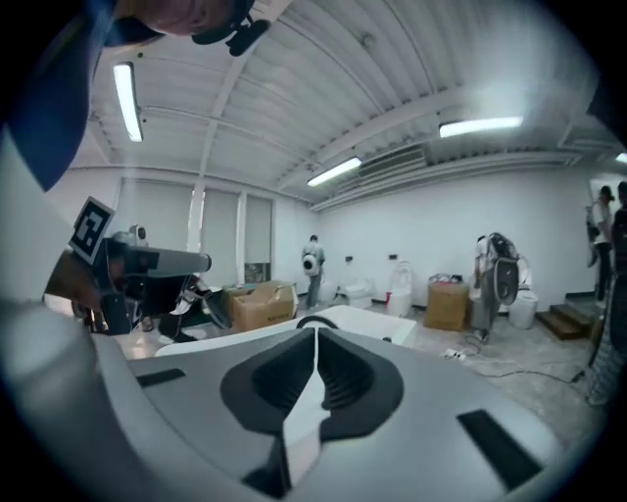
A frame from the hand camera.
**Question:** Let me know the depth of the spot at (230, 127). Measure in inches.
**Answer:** 65.9

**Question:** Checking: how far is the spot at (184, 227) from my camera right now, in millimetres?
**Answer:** 2503

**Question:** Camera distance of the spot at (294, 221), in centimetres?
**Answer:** 435.4

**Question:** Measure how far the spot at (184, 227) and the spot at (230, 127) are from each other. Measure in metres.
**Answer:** 2.163

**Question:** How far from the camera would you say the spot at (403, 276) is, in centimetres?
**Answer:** 280.5

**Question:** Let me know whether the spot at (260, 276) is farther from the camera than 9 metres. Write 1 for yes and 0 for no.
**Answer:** 0

